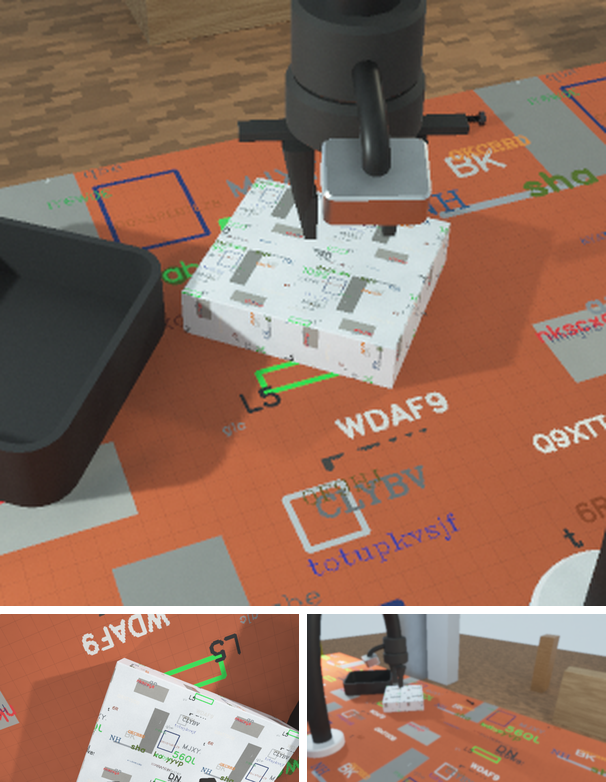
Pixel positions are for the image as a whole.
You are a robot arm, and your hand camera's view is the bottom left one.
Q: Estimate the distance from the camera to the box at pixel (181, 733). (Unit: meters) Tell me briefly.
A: Depth: 0.127 metres.
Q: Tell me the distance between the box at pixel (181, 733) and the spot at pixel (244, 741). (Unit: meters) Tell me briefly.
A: 0.043 metres
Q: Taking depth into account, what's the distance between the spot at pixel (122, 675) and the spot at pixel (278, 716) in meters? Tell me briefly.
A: 0.136 metres or so.
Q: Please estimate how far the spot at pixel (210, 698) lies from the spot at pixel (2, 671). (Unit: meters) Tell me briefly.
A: About 0.161 metres.
